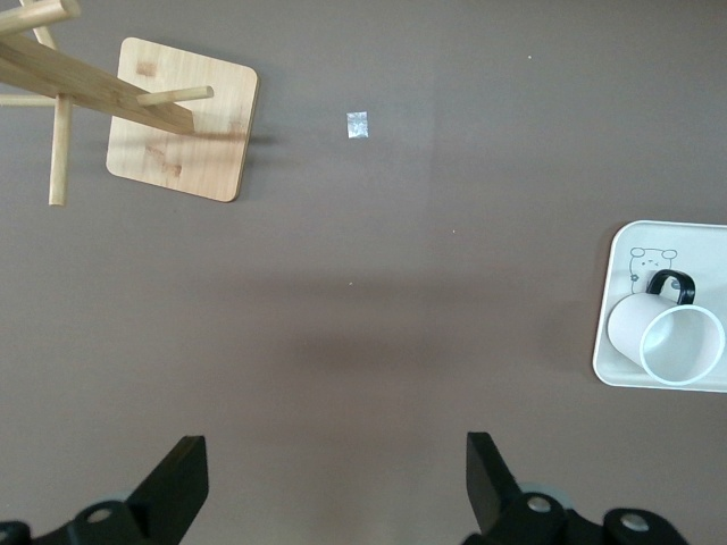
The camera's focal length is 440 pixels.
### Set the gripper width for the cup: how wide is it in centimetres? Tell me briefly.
9.2 cm wide.

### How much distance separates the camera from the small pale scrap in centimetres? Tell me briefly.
Somewhere near 52.8 cm.

